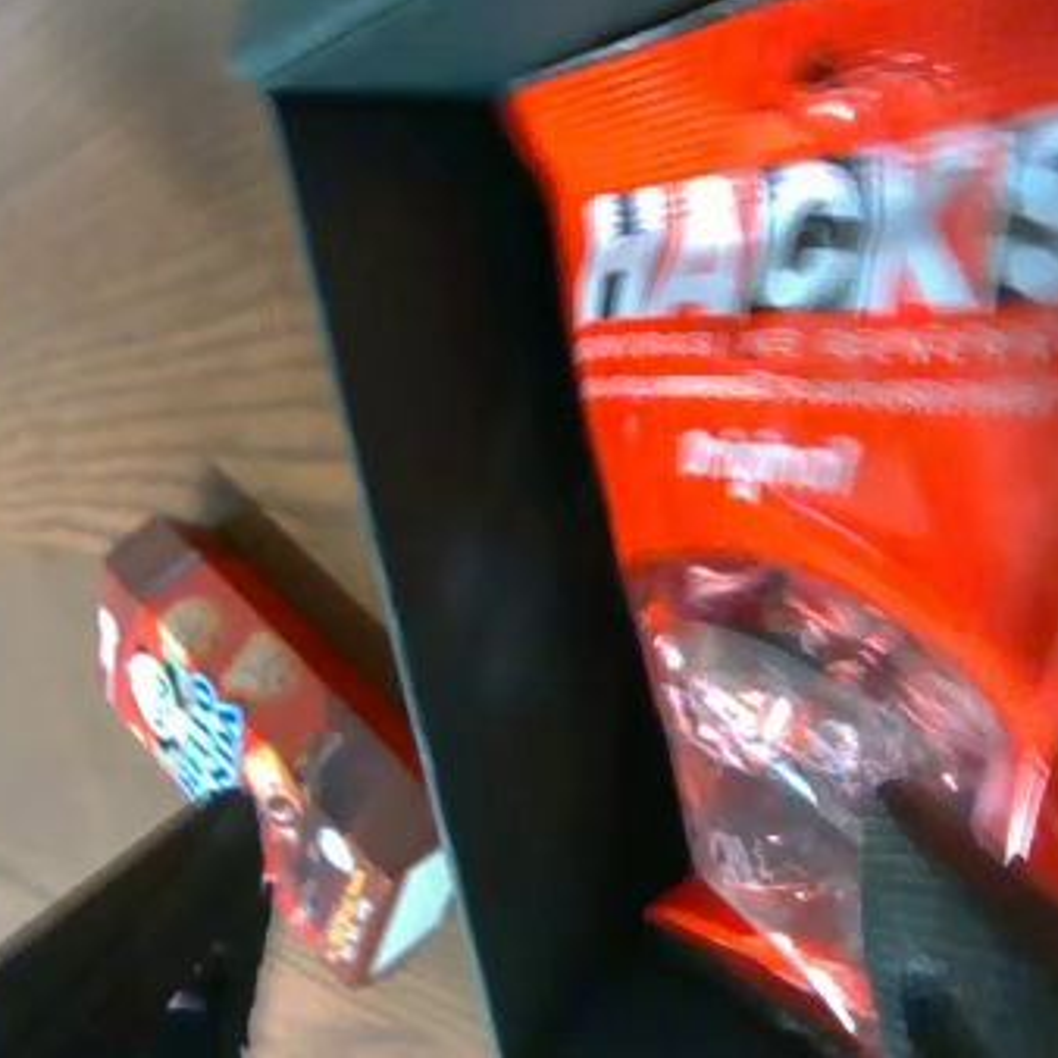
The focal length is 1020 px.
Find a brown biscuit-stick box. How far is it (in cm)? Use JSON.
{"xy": [255, 715], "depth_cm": 28.9}
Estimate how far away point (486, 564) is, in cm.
18.1
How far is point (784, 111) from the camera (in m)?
0.136
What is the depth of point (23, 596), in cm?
47.6
